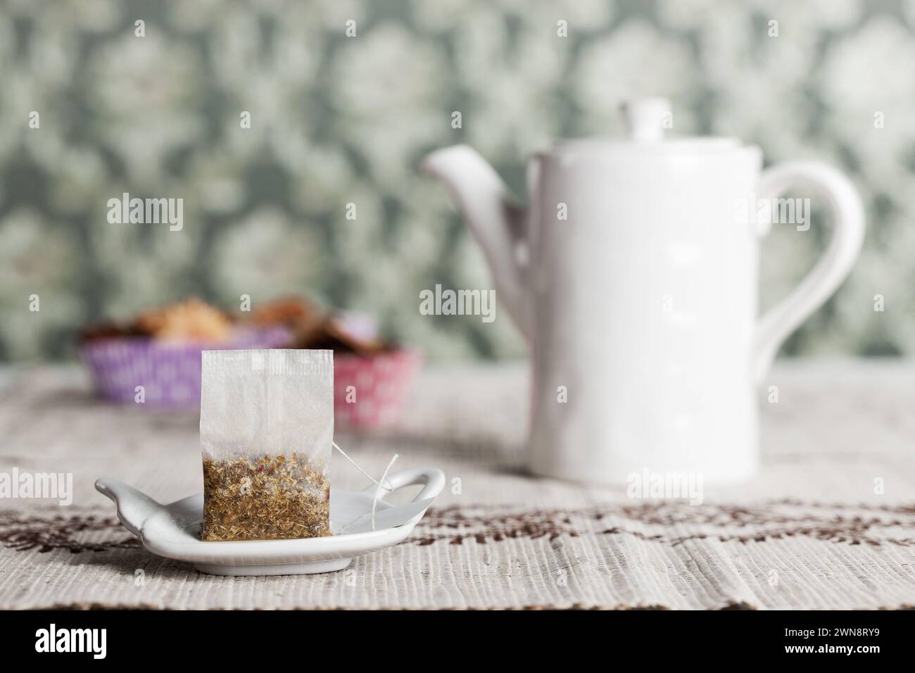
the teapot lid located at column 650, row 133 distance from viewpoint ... 772 millimetres
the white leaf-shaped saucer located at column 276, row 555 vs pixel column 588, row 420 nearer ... the white leaf-shaped saucer located at column 276, row 555
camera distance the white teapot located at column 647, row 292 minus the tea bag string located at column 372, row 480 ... 107 millimetres
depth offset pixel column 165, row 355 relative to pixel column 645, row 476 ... 221 millimetres
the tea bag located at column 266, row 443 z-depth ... 595 millimetres
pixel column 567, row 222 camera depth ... 766 millimetres
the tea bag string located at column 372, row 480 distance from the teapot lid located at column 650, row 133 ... 230 millimetres
